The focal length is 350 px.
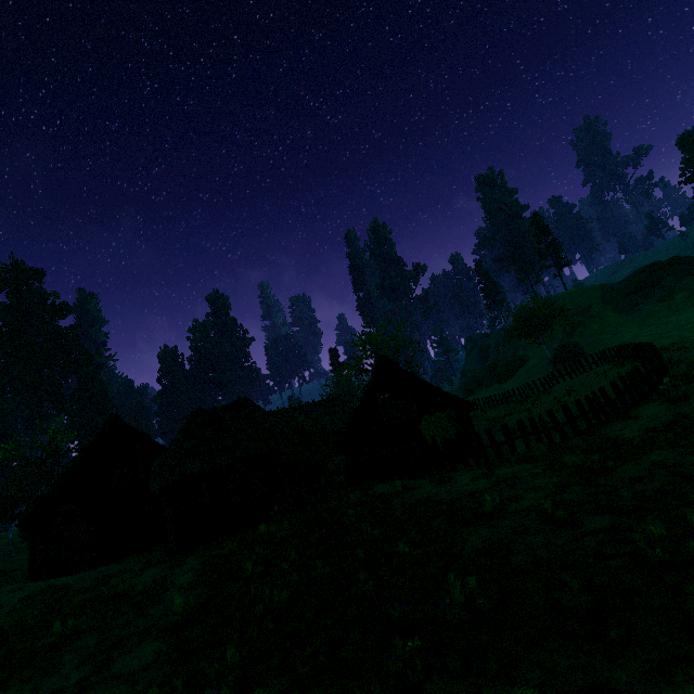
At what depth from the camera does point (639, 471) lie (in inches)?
335

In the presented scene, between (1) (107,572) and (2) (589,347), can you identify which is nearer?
(1) (107,572)

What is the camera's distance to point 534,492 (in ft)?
30.2

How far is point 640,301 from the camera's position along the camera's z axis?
51219mm

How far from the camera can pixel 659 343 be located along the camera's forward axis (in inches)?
1490

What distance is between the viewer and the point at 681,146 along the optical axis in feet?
221

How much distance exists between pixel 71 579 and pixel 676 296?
2640 inches

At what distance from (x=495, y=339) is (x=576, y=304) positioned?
1791cm

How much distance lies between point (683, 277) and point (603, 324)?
11488 millimetres

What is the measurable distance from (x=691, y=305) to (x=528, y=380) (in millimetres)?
21581

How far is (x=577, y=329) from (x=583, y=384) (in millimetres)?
37523

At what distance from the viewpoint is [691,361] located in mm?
16578

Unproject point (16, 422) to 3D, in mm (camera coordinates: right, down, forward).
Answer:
(-75411, 17212, 79250)

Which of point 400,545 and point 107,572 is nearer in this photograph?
point 400,545

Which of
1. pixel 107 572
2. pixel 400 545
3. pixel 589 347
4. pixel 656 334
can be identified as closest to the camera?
pixel 400 545

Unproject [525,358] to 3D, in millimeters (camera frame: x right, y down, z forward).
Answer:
(31020, 1980, 60344)

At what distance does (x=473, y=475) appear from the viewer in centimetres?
1240

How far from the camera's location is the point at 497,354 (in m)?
72.3

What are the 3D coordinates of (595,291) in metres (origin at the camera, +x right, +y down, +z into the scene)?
(41.48, -9.31, 57.84)

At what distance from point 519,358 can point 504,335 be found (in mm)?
12377

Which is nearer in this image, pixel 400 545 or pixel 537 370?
pixel 400 545

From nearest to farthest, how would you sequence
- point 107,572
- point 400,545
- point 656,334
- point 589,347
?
1. point 400,545
2. point 107,572
3. point 656,334
4. point 589,347

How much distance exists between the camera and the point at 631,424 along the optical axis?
11.9 metres
